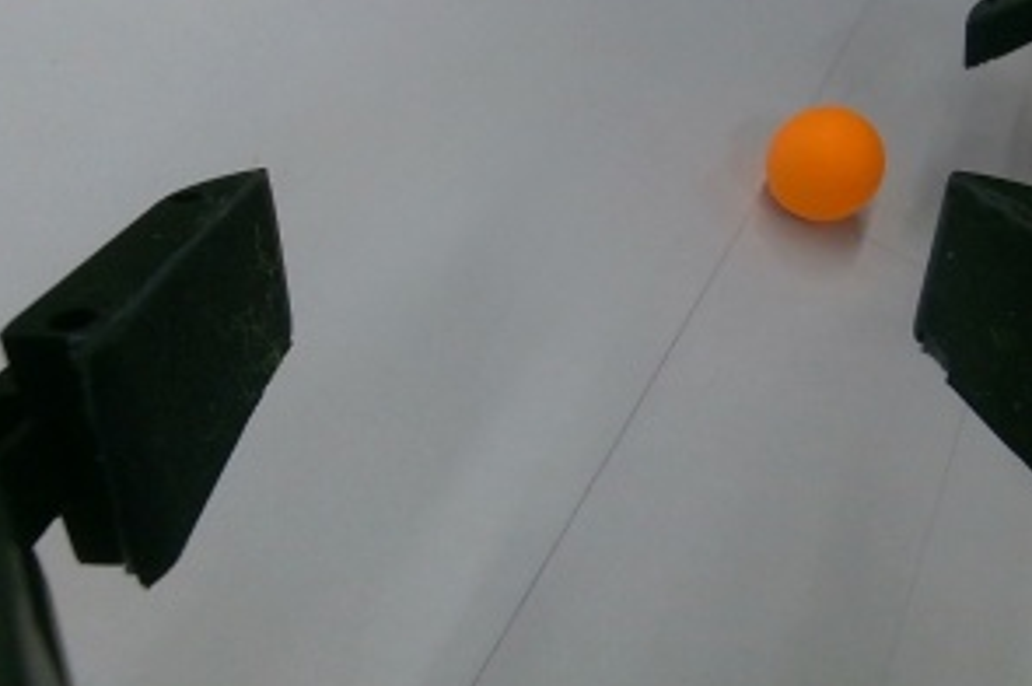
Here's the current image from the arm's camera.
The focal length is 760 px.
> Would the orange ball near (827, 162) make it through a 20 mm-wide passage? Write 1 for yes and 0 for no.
0
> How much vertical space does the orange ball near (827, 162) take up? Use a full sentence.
The orange ball near (827, 162) stands 39 mm high.
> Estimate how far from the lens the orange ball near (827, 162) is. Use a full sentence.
The image puts the orange ball near (827, 162) at a depth of 254 mm.
